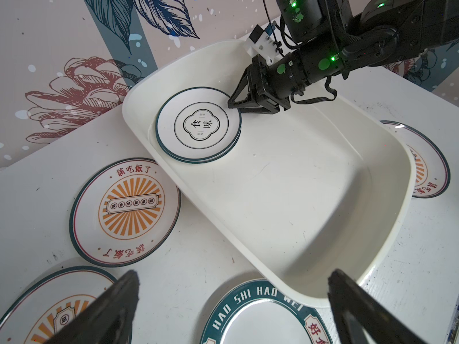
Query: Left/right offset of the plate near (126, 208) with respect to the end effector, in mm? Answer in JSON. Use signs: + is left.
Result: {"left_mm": 185}
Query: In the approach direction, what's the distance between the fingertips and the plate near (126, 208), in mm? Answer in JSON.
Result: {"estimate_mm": 218}
